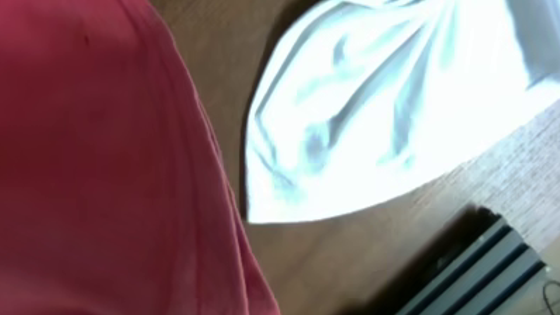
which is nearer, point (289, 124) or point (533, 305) Point (289, 124)
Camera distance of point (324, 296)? About 34.1 centimetres
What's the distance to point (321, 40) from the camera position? About 29.6 centimetres
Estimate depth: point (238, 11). About 29.5 centimetres
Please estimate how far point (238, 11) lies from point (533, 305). About 141.2 centimetres
